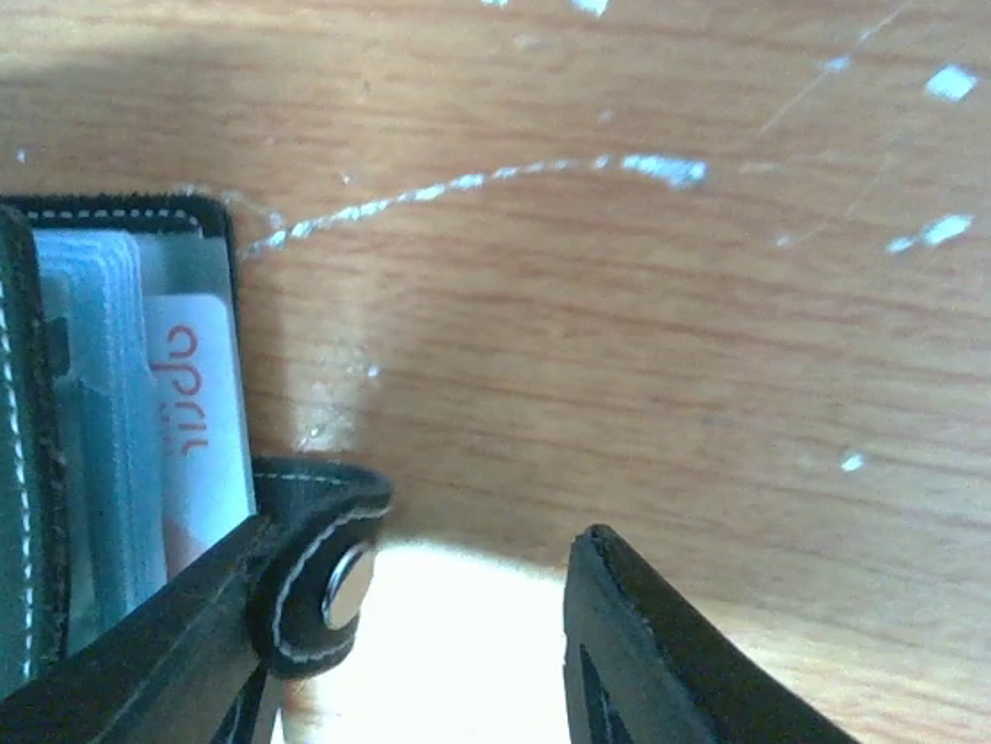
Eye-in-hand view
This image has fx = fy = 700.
**Question:** Along the gripper's axis, how far is the red-and-white credit card at pixel (x=198, y=406) ahead of the jaws?
**Answer:** about 1 centimeter

**Question:** Please state the horizontal and vertical adjustment that aligns the gripper's axis with the red-and-white credit card at pixel (x=198, y=406).
**Answer:** left 3 centimeters; up 2 centimeters

